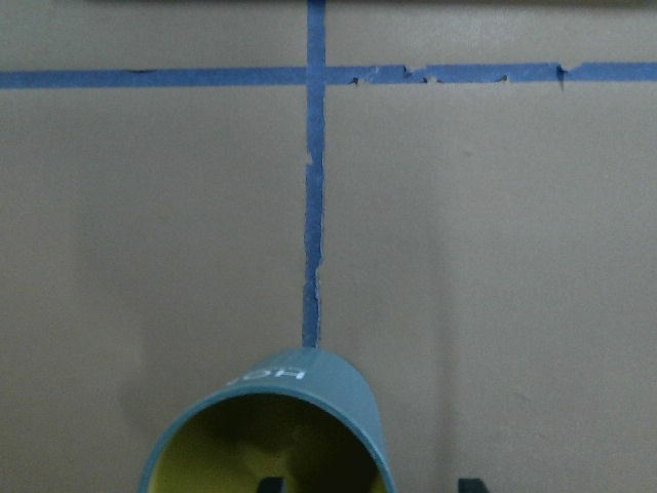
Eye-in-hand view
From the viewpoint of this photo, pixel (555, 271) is 11 inches away.
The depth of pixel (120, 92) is 11 inches.
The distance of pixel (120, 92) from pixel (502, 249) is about 10 inches.
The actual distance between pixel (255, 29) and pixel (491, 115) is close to 6 inches.
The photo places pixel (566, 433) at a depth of 10 inches.
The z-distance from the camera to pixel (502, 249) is 11 inches.
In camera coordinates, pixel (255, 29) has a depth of 11 inches.
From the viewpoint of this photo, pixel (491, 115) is 11 inches away.
